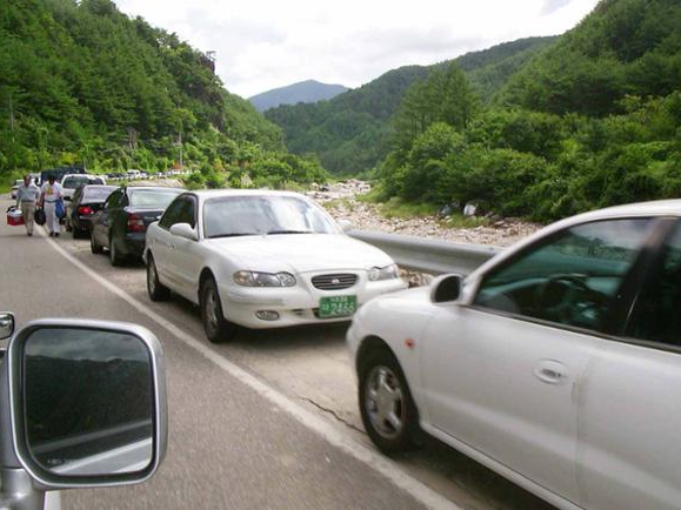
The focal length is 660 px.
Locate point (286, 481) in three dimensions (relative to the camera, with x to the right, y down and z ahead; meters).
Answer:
(-0.30, 1.24, 3.61)

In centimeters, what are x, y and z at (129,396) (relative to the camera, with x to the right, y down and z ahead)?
(-50, 33, 156)

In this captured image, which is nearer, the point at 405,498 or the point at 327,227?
the point at 405,498

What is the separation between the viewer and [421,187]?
4313 cm

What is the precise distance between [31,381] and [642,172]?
2527 centimetres

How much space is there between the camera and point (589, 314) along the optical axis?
8.87 feet

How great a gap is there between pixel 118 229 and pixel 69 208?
368 inches

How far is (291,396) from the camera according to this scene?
16.5ft

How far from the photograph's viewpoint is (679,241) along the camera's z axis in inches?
95.6

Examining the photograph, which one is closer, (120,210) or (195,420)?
(195,420)

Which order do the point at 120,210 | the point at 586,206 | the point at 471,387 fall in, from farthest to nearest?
the point at 586,206 → the point at 120,210 → the point at 471,387

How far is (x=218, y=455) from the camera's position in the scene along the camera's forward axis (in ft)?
13.0

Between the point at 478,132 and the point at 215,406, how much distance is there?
5115cm

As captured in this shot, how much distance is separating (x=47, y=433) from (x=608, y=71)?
270 feet

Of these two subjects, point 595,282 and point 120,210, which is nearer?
point 595,282

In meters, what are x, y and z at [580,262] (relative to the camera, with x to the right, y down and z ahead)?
(1.07, 0.03, 2.94)

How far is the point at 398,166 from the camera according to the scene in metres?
72.5

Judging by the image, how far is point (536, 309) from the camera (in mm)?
2977

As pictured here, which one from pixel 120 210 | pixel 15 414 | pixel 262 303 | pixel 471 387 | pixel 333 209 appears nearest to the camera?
pixel 15 414

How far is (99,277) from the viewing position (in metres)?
11.2

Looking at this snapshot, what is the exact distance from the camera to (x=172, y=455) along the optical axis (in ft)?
13.0

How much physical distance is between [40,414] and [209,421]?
10.4 feet

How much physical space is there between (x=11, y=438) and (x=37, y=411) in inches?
2.9
